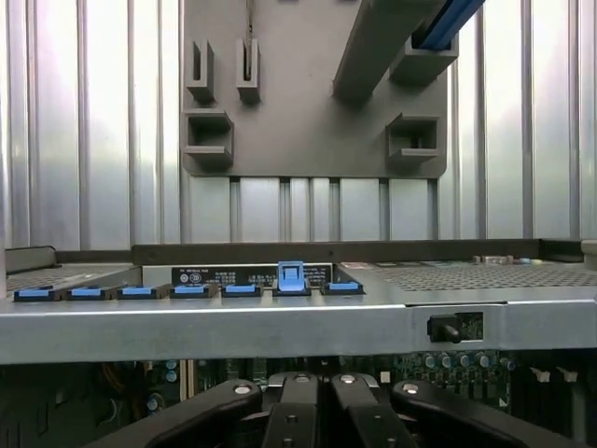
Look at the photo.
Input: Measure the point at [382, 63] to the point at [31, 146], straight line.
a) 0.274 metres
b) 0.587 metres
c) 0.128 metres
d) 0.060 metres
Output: a
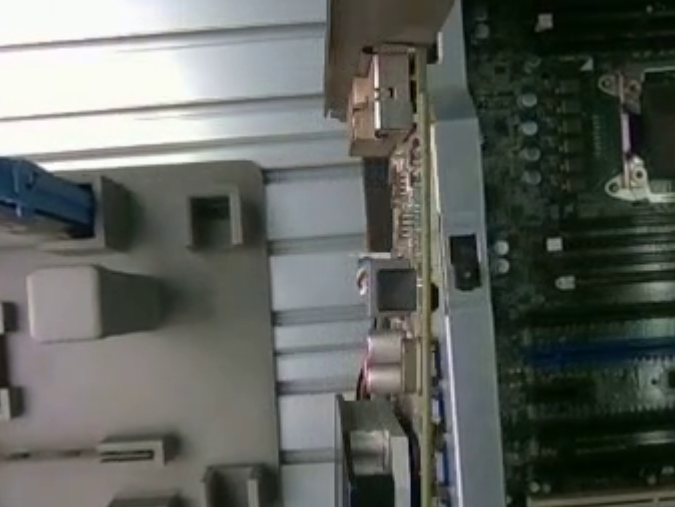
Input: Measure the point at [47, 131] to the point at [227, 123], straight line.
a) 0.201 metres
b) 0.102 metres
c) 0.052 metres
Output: b
